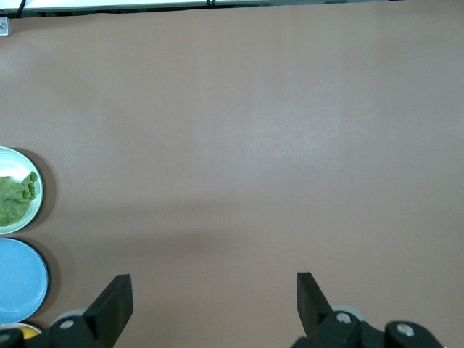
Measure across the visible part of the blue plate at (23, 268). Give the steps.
True size ≈ 17.4 cm
Edges: (23, 243), (23, 320)
Apparent size = 320 − 243 = 77 px
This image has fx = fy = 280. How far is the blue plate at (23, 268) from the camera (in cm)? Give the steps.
Distance from the camera = focal length × true size / apparent size = 280 × 17.4 / 77 = 63.3 cm
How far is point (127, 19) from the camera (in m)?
0.635
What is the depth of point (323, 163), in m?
0.632
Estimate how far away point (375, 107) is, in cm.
62.5
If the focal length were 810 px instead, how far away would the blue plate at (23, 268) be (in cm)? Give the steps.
Distance from the camera = focal length × true size / apparent size = 810 × 17.4 / 77 = 183.0 cm
